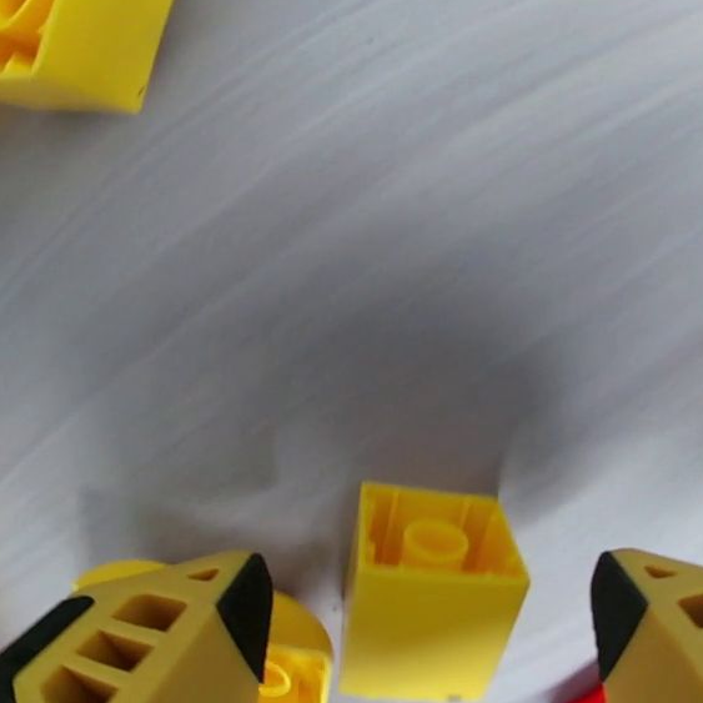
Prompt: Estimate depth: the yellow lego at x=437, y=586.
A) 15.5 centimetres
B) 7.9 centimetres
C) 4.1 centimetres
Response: B

